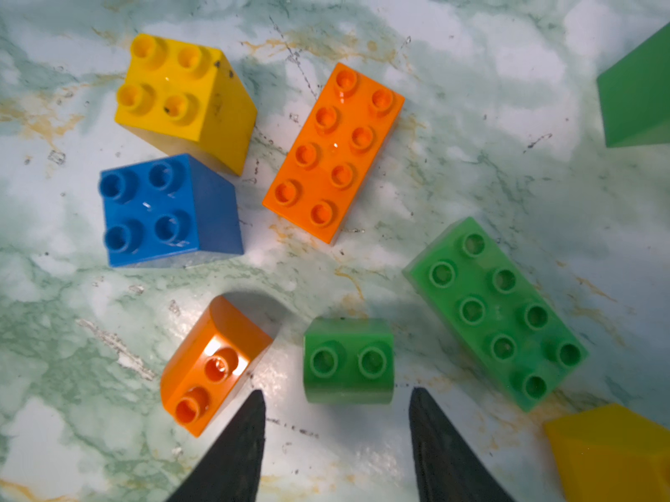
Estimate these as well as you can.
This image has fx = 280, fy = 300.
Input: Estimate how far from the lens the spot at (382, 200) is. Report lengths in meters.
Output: 0.130
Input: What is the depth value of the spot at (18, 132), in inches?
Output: 5.5
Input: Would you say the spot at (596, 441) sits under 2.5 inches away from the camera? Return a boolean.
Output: false
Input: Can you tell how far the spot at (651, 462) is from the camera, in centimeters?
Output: 9.4
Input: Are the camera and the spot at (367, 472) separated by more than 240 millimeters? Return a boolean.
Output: false
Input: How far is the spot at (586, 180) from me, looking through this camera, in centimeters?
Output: 12.8
